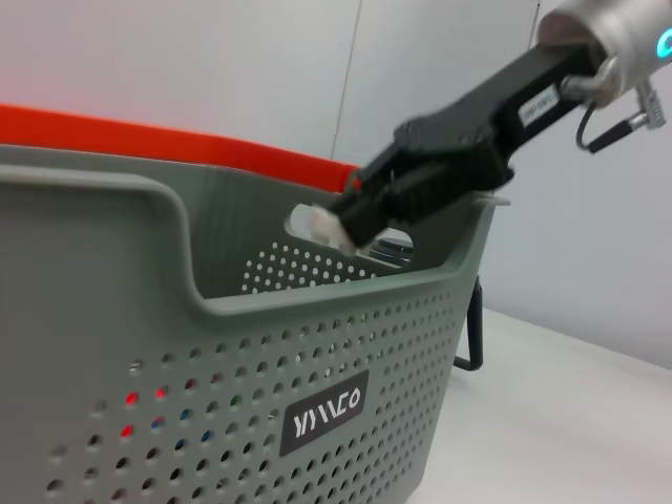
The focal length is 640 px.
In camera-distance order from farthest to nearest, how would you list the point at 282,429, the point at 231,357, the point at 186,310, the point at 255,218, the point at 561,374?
the point at 561,374 > the point at 255,218 > the point at 282,429 > the point at 231,357 > the point at 186,310

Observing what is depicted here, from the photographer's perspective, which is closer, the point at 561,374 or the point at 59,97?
the point at 59,97

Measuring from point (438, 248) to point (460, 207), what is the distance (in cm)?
3.2

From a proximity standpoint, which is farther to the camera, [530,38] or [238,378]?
[530,38]

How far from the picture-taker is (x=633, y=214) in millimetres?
866

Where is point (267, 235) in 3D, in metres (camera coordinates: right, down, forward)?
(-0.049, -0.016, 0.505)

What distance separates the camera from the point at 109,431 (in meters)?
0.180

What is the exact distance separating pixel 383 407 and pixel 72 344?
179 mm

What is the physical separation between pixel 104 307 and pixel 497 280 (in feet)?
2.839

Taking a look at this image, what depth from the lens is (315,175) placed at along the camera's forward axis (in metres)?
0.483

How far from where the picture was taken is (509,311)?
0.966m

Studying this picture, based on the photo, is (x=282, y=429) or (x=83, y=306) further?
(x=282, y=429)

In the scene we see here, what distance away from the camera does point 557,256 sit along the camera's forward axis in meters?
0.923

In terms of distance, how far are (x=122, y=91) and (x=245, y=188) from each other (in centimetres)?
11.4

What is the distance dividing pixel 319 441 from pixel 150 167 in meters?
0.272

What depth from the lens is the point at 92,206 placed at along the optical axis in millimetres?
152

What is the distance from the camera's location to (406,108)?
2.396 ft

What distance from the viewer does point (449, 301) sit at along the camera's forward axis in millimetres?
351

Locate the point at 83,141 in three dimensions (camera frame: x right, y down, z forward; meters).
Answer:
(-0.160, -0.075, 0.420)

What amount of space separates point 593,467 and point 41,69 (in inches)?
19.06

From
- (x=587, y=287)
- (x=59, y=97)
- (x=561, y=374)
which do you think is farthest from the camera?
(x=587, y=287)

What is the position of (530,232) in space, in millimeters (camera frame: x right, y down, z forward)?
(295, -35, 940)

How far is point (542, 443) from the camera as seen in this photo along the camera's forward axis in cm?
52.4
